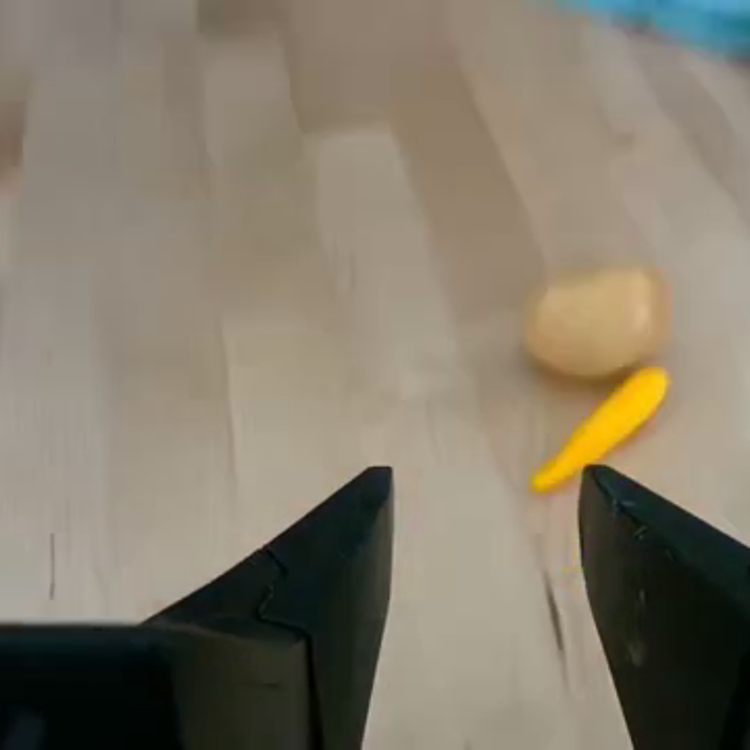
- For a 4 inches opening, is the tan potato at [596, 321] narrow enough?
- yes
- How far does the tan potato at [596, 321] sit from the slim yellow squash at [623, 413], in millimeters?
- I'd say 34 millimeters.
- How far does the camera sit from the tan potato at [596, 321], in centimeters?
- About 24.2 centimeters from the camera.
